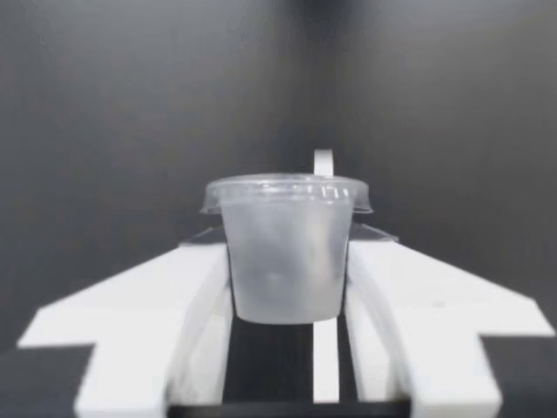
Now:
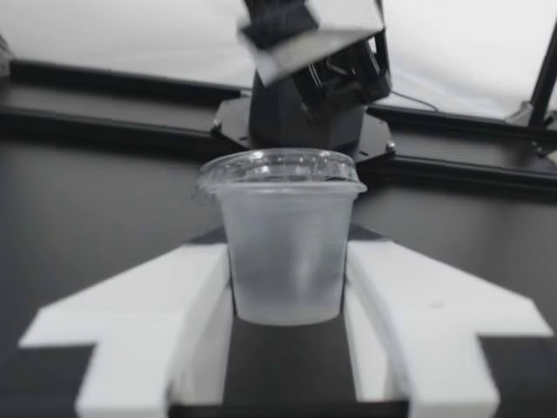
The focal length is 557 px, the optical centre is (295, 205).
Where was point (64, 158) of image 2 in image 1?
out of view
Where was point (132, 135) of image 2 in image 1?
out of view
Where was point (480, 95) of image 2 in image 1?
out of view
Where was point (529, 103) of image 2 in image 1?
out of view
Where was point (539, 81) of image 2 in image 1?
out of view
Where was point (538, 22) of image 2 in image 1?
out of view
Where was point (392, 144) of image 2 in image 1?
out of view
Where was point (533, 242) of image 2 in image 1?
out of view
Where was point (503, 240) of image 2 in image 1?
out of view
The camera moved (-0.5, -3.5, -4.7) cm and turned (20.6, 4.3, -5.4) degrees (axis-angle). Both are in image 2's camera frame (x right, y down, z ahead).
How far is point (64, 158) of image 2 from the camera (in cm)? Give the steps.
In image 1: out of view, so can't triangulate
Depth by eye: about 53.6 cm
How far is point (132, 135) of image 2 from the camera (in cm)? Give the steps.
In image 1: out of view, so can't triangulate
Depth by eye: about 57.4 cm
